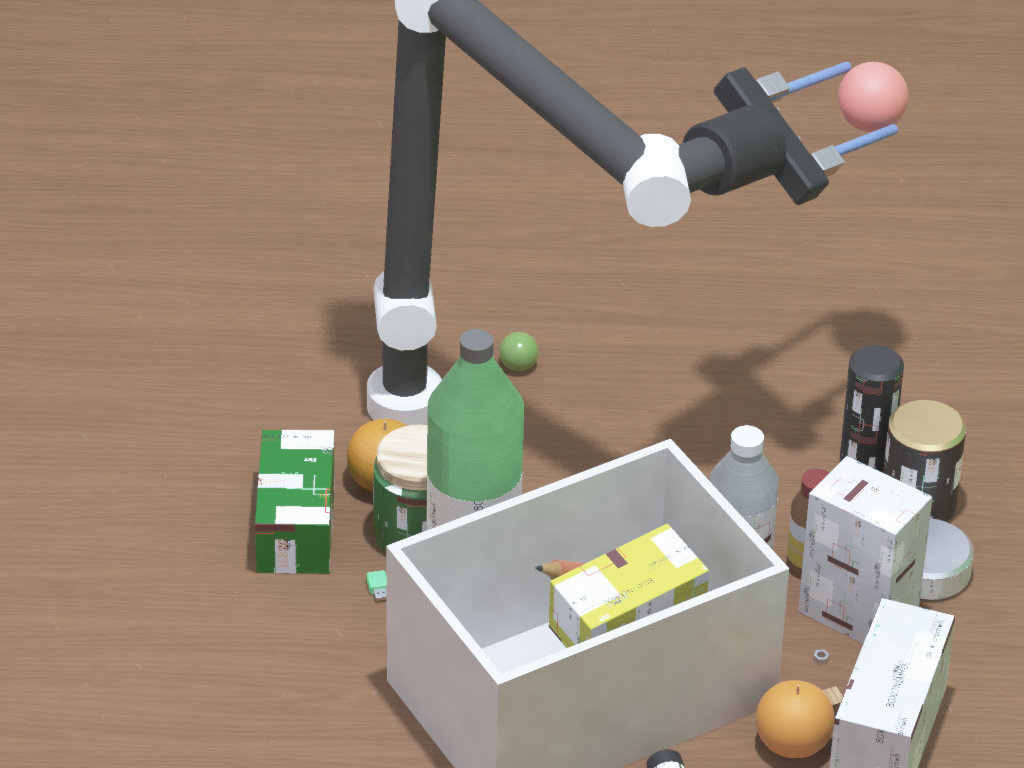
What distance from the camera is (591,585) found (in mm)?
3427

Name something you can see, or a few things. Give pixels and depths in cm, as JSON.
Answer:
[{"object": "box", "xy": [295, 502], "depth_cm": 362.2}, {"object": "ball", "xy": [872, 96], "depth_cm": 359.2}]

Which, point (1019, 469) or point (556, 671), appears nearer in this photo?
point (556, 671)

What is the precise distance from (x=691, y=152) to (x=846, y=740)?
54.3 cm

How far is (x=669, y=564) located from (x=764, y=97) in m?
0.445

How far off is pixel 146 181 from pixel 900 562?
1.024 m

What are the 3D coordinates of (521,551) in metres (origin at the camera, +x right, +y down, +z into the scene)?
(0.009, 0.154, 3.511)

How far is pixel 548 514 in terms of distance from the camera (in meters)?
3.500

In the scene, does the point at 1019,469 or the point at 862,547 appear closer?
the point at 862,547

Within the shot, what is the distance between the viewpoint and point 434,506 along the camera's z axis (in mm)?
3523

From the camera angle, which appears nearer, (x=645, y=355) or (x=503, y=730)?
(x=503, y=730)

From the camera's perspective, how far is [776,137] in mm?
3485

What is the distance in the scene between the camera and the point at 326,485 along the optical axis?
3.641 m

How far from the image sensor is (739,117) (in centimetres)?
347.8

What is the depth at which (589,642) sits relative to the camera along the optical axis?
3335 millimetres

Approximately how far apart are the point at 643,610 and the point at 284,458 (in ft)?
1.434

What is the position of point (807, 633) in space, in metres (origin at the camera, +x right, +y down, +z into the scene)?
(0.278, 0.234, 3.592)

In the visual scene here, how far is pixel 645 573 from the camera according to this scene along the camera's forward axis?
11.278 ft
